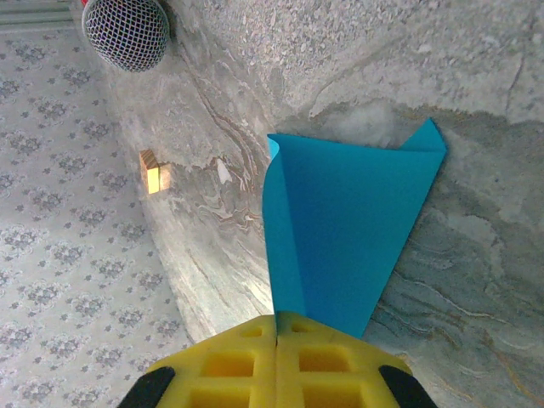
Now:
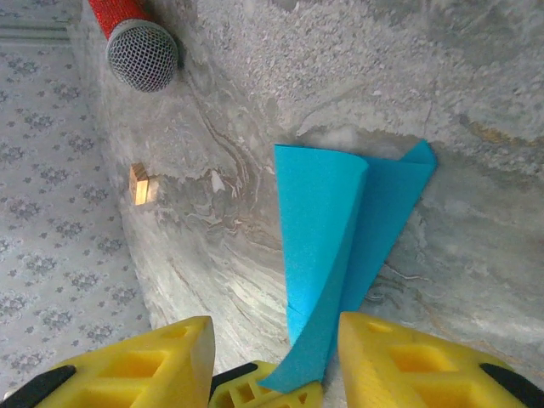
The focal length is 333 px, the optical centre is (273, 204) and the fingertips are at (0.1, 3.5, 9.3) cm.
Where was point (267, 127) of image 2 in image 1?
[272, 106]
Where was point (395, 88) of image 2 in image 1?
[456, 39]
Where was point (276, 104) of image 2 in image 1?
[282, 75]
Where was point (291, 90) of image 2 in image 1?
[300, 55]
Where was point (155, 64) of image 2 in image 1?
[140, 36]
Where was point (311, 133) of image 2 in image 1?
[328, 112]
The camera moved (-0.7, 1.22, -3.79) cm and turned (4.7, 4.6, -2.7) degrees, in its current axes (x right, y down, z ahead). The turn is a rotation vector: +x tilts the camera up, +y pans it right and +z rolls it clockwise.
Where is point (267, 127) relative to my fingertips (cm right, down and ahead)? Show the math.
In image 1: (272, 106)
Lens distortion: small
Corrected for the turn = (272, 106) rotated by (-4.7, -4.6, 2.7) degrees = (249, 134)
Disparity in x = 249 - 267 = -18 px
Pixels from centre = 249 - 273 = -24 px
Depth = (focal length · move right - pixels from centre · move ahead) / disparity = (333 · (-0.7) - (-24) · (-3.79)) / (-18) = (-233.1 - 90.96) / (-18) = -324.06 / (-18) = 18.0 cm
Right of the camera = (x - centre x) · depth / focal length = (267 - 273) · 18.0 / 333 = -0.3 cm
Down from the camera = (y - centre y) · depth / focal length = (127 - 204) · 18.0 / 333 = -4.2 cm
Offset = (right, down, depth) - fingertips = (-0.3, -4.2, 18.0) - (0.1, 3.5, 9.3) = (-0.4, -7.7, 8.7) cm
Between the fingers? no
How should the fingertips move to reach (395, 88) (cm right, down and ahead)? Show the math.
In image 1: (456, 39)
Lens distortion: small
Corrected for the turn = (456, 39) rotated by (-4.7, -4.6, 2.7) degrees = (423, 85)
Disparity in x = 423 - 395 = 28 px
Pixels from centre = 423 - 273 = 150 px
Depth = (focal length · move right - pixels from centre · move ahead) / disparity = (333 · (-0.7) - 150 · (-3.79)) / 28 = (-233.1 - (-568.5)) / 28 = 335.4 / 28 = 12.0 cm
Right of the camera = (x - centre x) · depth / focal length = (395 - 273) · 12.0 / 333 = 4.4 cm
Down from the camera = (y - centre y) · depth / focal length = (88 - 204) · 12.0 / 333 = -4.2 cm
Offset = (right, down, depth) - fingertips = (4.4, -4.2, 12.0) - (0.1, 3.5, 9.3) = (4.3, -7.7, 2.7) cm
Between the fingers? no
